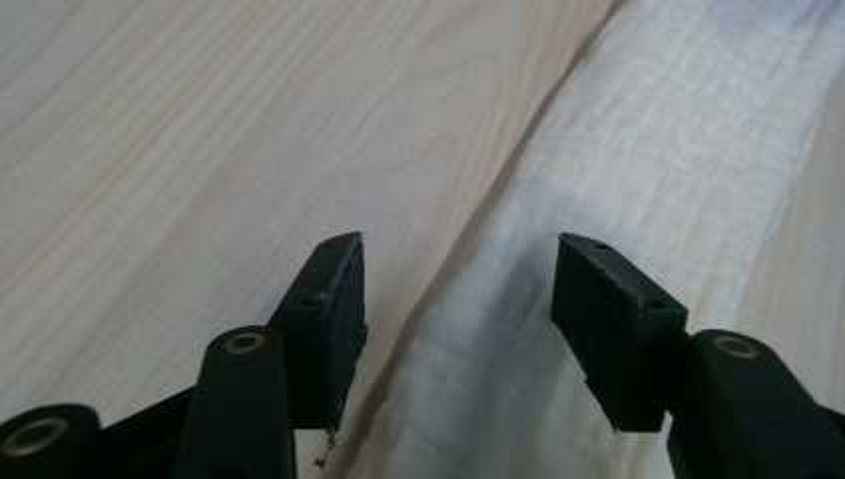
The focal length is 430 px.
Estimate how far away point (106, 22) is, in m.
0.149
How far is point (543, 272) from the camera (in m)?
0.126
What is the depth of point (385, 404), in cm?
11.3
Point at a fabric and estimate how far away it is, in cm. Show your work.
Location: (658, 168)
Edge pixels: (501, 197), (741, 300)
Apparent size = sqrt((741 - 501)^2 + (300 - 197)^2) = 261 px
Real size ≈ 7.7 cm
Distance from the camera = focal length * real size / apparent size = 430 * 7.7 / 261 = 12.7 cm
